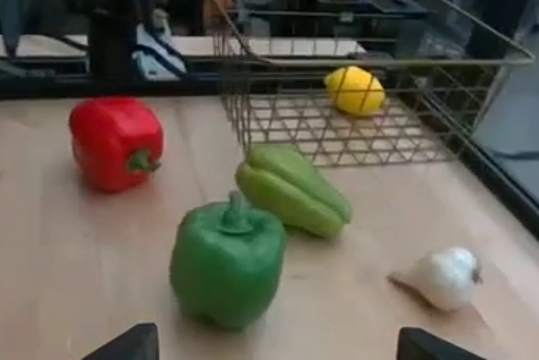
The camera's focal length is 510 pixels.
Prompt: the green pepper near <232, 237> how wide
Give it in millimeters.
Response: ~69 mm.

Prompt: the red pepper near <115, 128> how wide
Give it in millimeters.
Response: ~78 mm.

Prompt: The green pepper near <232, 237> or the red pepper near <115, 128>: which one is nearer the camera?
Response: The green pepper.

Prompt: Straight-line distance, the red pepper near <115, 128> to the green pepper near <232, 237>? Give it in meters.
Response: ~0.172 m.

